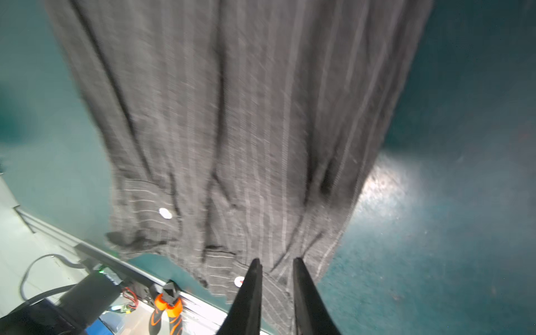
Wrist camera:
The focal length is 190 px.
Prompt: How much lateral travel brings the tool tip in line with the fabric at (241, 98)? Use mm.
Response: left by 15

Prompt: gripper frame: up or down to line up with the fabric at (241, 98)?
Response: up

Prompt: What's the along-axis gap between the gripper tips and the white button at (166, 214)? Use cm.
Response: 7.8

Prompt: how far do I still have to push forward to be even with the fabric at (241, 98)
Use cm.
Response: 4.6

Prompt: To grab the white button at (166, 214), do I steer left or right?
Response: left

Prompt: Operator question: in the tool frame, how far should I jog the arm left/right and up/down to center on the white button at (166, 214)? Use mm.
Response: left by 98 and down by 34

